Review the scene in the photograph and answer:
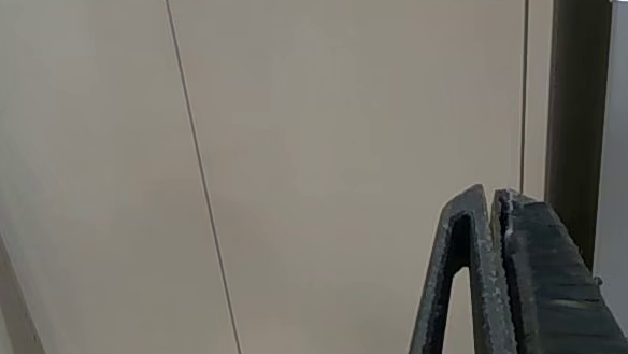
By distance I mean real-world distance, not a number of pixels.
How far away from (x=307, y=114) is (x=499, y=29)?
0.189 meters

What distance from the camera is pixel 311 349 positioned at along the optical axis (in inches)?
29.25

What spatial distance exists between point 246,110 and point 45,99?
230 mm

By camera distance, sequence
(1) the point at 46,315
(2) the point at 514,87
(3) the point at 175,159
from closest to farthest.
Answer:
1. (2) the point at 514,87
2. (3) the point at 175,159
3. (1) the point at 46,315

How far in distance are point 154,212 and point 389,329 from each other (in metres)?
0.275

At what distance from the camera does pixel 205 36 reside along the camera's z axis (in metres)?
0.641

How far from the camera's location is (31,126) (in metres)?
0.785

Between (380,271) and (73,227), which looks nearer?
(380,271)

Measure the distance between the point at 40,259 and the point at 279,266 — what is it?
32.2cm

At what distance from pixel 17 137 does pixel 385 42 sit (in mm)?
440

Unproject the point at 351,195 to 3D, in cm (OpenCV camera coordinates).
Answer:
(3.4, 1.7, 64.1)

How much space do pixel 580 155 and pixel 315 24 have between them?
0.241 metres

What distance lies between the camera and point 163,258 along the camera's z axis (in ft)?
2.577

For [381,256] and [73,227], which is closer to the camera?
[381,256]

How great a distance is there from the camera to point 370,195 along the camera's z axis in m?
0.631

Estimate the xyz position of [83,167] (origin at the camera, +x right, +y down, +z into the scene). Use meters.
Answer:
(-0.235, -0.008, 0.778)

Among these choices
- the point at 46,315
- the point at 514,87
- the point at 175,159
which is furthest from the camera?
the point at 46,315

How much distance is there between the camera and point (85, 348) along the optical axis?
914 mm

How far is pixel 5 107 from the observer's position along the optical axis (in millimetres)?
788

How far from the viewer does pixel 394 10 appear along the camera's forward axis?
552 mm

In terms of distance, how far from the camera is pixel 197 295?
788 millimetres

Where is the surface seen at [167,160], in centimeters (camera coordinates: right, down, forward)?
(-14.1, -1.4, 72.4)

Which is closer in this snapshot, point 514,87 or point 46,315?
point 514,87
